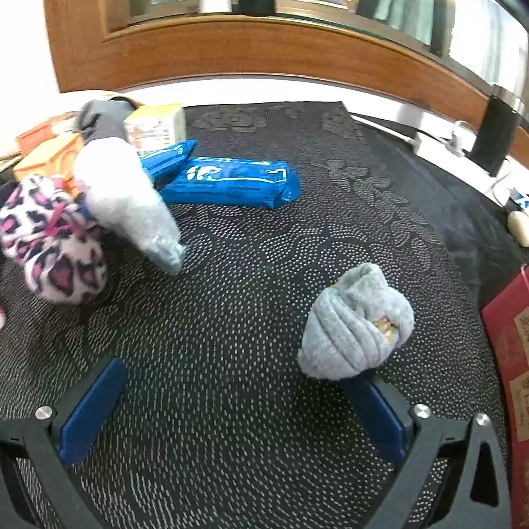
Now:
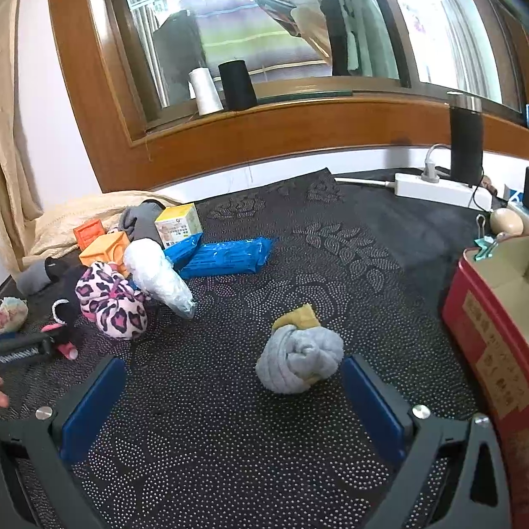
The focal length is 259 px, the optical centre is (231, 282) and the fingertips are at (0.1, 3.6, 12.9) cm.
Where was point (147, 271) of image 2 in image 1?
[112, 193]
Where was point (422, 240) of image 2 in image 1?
[451, 216]
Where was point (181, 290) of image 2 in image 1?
[165, 226]
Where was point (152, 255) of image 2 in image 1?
[123, 164]
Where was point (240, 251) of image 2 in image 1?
[253, 174]
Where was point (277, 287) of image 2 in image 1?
[305, 237]
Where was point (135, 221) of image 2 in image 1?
[97, 119]
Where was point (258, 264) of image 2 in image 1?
[281, 198]
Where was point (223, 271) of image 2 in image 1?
[224, 199]
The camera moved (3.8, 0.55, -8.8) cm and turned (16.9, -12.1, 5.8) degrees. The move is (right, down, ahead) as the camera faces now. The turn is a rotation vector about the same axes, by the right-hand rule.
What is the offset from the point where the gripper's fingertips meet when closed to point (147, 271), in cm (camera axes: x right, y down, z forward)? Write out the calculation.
In image 1: (112, 193)
Lens distortion: too large to triangulate
Depth by eye ≈ 22.1 cm
Right of the camera ≈ -7.4 cm
Down from the camera ≈ -1.0 cm
From the fingertips = (right, down, depth) − fingertips = (-7.4, -1.0, 22.1) − (0.1, 3.6, 12.9) = (-7.5, -4.6, 9.2) cm
Between the fingers? no
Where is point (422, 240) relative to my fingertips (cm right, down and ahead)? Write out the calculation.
In image 1: (451, 216)
Lens distortion: too large to triangulate
Depth by eye ≈ 23.6 cm
Right of the camera ≈ 22.1 cm
Down from the camera ≈ -4.8 cm
From the fingertips = (right, down, depth) − fingertips = (22.1, -4.8, 23.6) − (0.1, 3.6, 12.9) = (22.0, -8.4, 10.7) cm
Between the fingers? no
